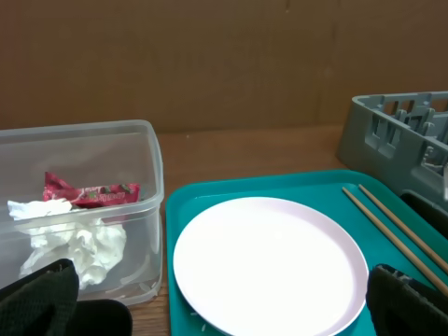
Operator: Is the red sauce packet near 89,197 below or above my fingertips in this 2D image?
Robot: The red sauce packet near 89,197 appears above the fingertips in the 2D image.
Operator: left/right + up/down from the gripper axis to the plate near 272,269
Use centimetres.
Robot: Shift 5 cm right and 15 cm down.
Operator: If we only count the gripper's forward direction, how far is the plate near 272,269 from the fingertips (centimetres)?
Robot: Around 16 cm forward.
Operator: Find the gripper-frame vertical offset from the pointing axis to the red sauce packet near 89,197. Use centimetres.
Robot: It's 11 cm down.
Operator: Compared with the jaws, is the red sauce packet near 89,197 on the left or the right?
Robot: Left, judging by the image.
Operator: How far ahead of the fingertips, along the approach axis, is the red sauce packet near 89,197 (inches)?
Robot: About 9 in.
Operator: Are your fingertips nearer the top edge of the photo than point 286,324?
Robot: Yes.
